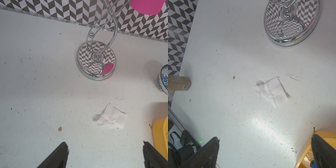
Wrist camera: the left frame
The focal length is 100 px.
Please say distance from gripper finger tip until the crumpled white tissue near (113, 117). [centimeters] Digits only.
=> 23
